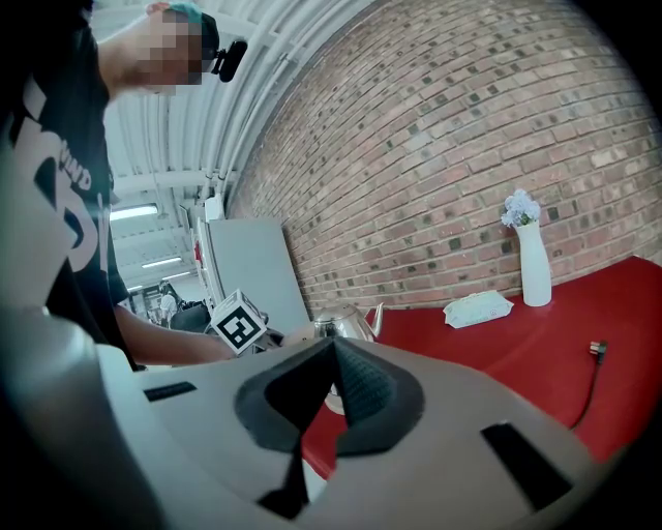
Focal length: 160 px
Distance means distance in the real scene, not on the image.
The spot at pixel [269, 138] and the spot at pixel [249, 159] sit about 534 mm from each other.
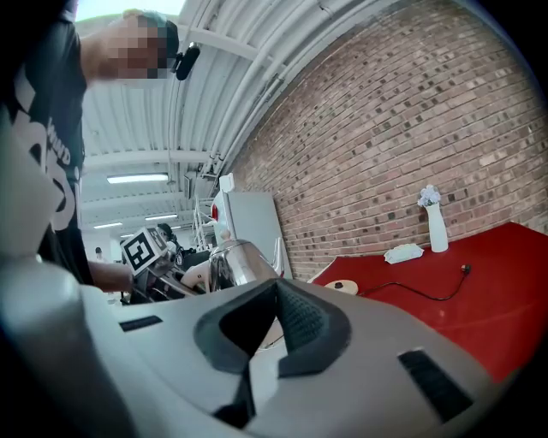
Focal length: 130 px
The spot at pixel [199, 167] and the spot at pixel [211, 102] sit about 1685 mm from each other.
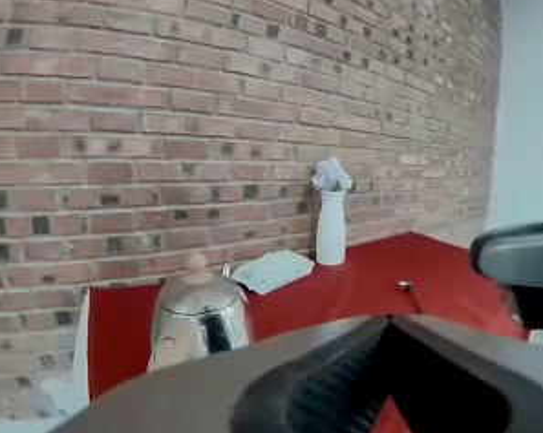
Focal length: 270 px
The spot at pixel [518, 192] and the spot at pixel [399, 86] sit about 1261 mm from each other.
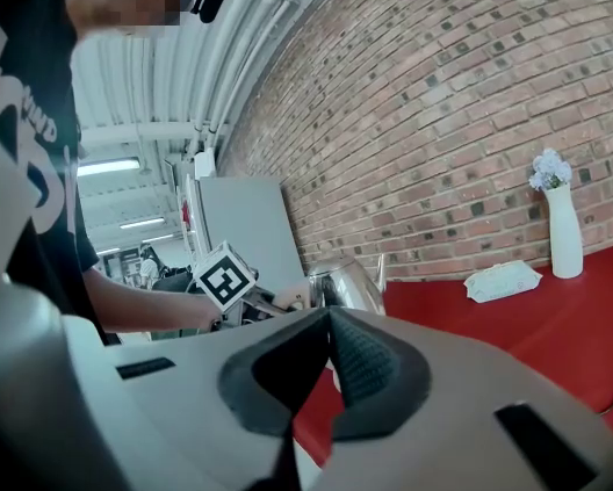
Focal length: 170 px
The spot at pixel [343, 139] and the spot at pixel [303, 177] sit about 360 mm from each other.
